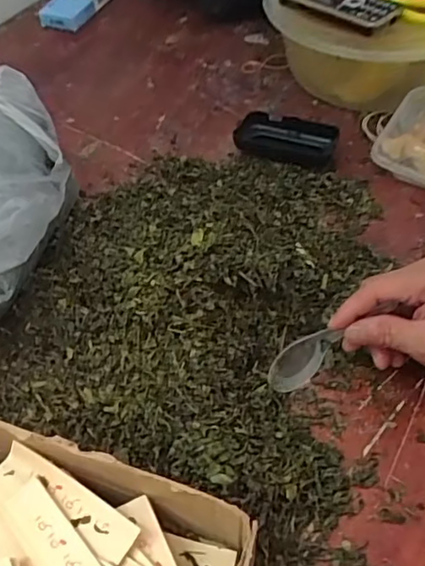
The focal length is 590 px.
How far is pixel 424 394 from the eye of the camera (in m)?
0.460

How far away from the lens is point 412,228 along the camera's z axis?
1.865ft

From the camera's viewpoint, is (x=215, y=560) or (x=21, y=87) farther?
(x=21, y=87)

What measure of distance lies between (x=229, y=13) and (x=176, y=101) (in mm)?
193

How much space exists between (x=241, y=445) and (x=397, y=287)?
0.155 meters

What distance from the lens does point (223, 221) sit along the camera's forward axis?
0.525 m

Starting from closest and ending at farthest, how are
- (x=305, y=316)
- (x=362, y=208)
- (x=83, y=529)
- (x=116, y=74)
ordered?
(x=83, y=529) → (x=305, y=316) → (x=362, y=208) → (x=116, y=74)

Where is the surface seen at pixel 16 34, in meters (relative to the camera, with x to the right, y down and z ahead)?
(-0.288, -0.364, 0.889)

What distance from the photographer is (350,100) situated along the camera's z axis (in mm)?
663

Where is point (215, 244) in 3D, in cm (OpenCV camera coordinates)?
(0.2, -3.0, 47.2)

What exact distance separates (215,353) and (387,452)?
14.8 cm

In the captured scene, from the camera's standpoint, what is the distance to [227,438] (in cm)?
40.8

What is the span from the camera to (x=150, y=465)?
1.377 ft

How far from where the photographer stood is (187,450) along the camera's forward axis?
0.407 meters

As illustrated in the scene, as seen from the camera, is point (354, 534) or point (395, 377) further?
point (395, 377)

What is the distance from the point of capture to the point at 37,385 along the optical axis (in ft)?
1.437

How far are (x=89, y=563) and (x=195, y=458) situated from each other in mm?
100

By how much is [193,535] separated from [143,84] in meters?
0.553

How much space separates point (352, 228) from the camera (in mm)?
570

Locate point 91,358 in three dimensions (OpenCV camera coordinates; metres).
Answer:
(-0.094, 0.059, 0.452)

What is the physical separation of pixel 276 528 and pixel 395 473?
9.8cm

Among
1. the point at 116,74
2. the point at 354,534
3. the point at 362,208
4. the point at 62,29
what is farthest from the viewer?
the point at 62,29

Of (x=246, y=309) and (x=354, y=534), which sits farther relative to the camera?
(x=246, y=309)
